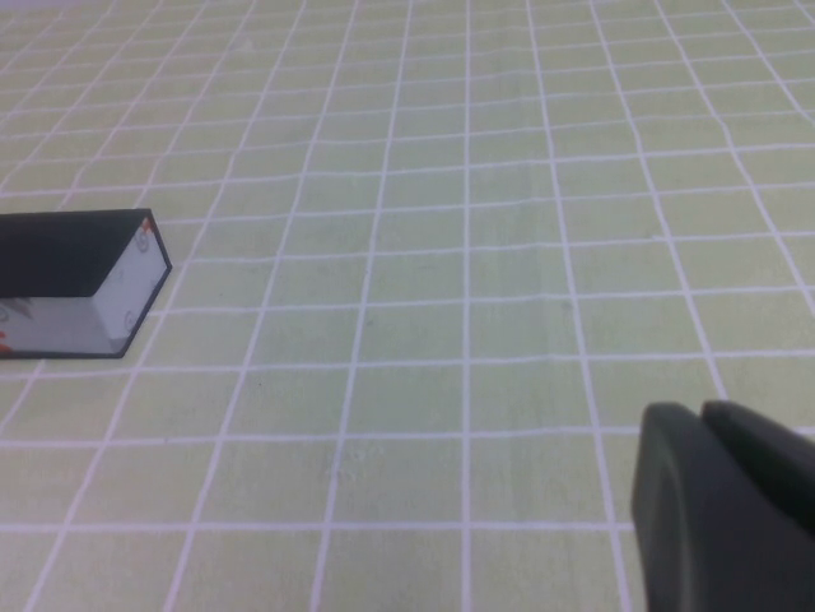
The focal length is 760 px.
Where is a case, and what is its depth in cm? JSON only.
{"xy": [79, 282], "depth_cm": 32.6}
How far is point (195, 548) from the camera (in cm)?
26.5
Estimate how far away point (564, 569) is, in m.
0.246
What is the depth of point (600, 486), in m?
0.268
